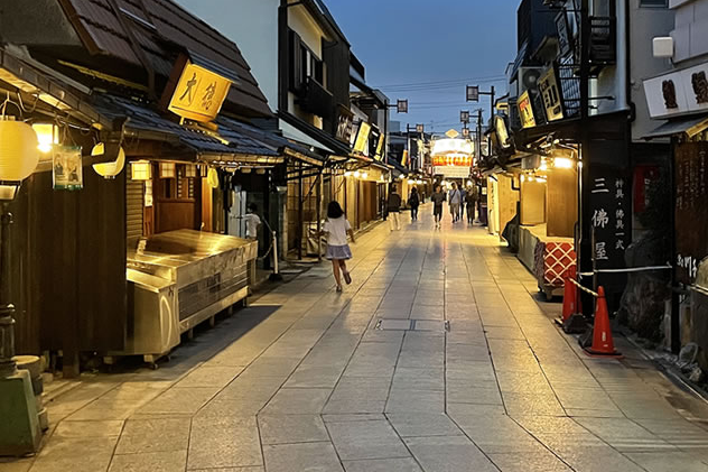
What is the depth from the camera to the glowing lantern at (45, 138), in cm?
889.1
